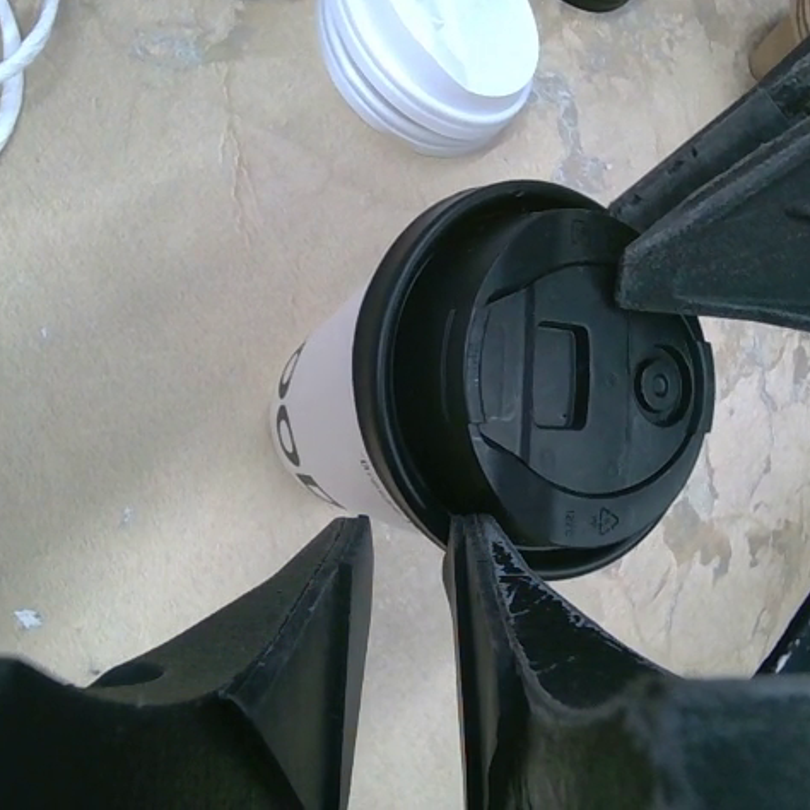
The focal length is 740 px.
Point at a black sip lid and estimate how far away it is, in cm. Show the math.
Location: (539, 387)
Edges: (415, 222), (636, 541)
Apparent size = sqrt((636 - 415)**2 + (541 - 222)**2) = 388 px
True size ~ 8.2 cm
Depth = focal length * true size / apparent size = 740 * 8.2 / 388 = 15.6 cm
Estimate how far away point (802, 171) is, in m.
0.135
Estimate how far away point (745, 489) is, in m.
0.364
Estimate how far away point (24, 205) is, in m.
0.214
